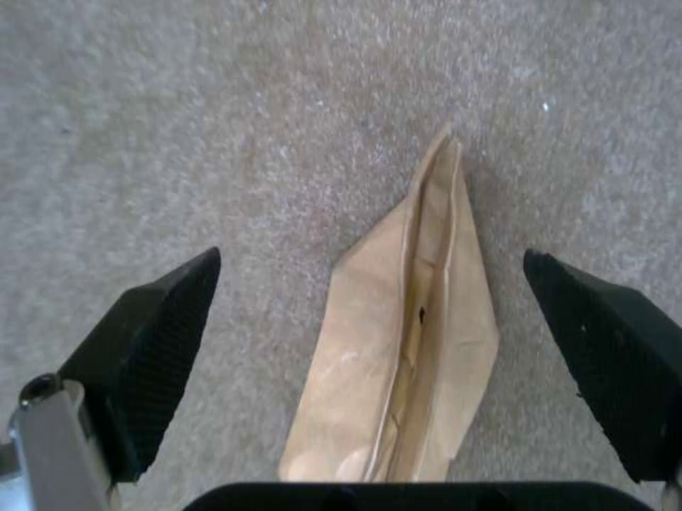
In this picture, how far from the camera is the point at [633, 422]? 78 mm
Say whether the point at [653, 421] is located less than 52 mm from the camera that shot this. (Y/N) N
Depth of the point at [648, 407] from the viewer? 74 mm
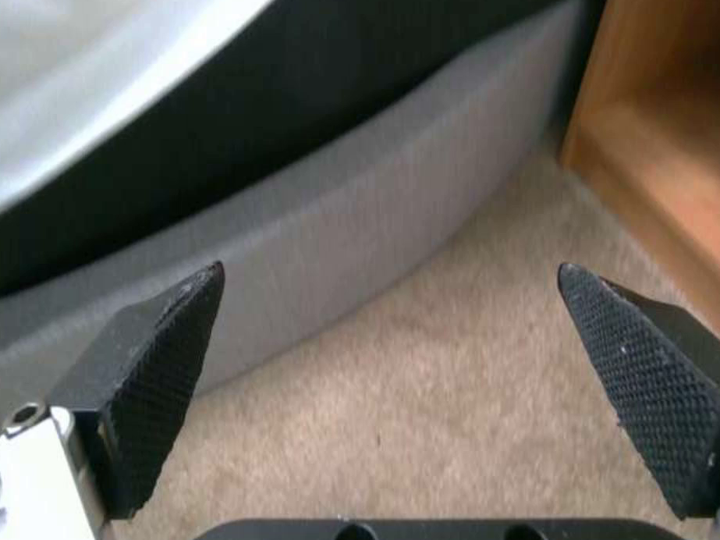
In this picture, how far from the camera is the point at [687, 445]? 77 mm
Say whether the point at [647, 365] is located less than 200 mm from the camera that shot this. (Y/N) Y
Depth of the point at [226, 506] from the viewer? 434 mm
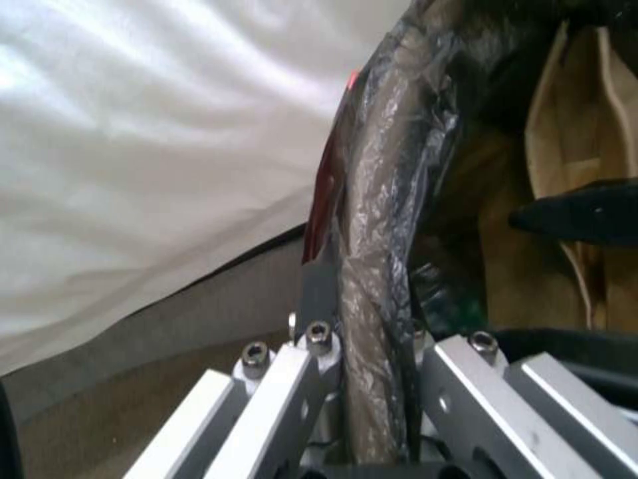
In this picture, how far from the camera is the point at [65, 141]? 233 mm
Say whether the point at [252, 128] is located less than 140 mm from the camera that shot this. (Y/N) N
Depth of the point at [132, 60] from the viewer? 226 mm
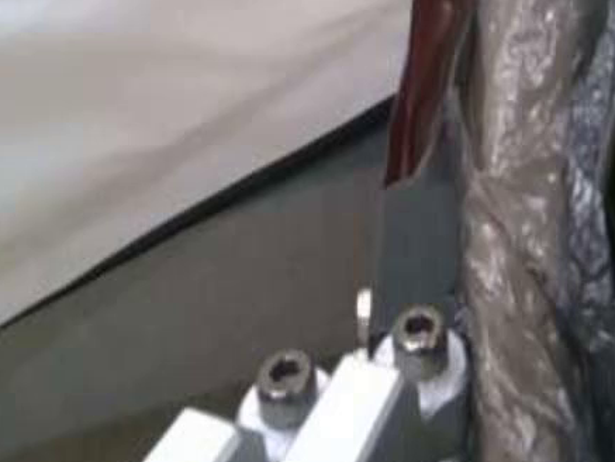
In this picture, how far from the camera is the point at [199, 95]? 318 mm
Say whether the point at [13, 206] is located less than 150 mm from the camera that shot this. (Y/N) N
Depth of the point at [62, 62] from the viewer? 287 mm
